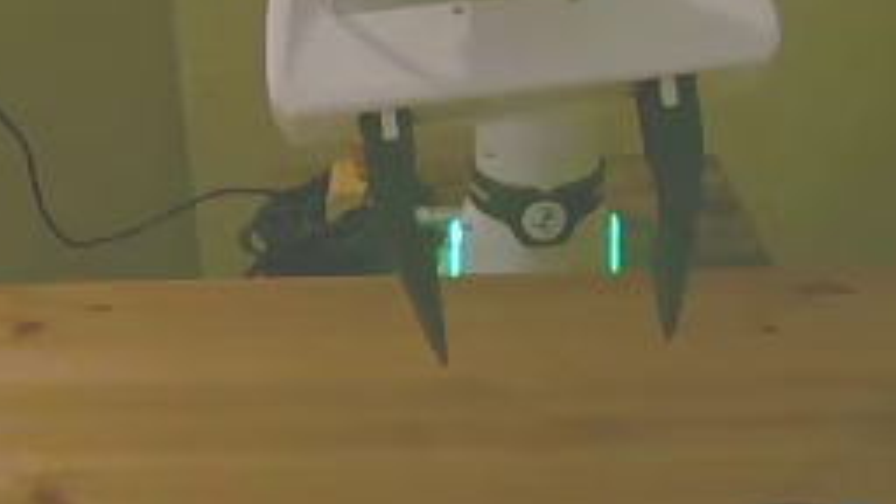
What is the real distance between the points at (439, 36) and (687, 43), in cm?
9.6
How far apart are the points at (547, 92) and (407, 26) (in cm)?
6.6
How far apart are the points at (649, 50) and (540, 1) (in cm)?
4.6
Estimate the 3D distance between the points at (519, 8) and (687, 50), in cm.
6.7
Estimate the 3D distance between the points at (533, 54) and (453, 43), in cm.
3.2
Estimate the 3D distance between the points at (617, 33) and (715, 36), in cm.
3.8
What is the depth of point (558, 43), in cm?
53.2
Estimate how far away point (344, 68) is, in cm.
53.6
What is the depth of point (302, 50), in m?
0.539
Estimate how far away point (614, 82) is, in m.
0.558
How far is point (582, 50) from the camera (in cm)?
53.2
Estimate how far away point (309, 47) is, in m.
0.539
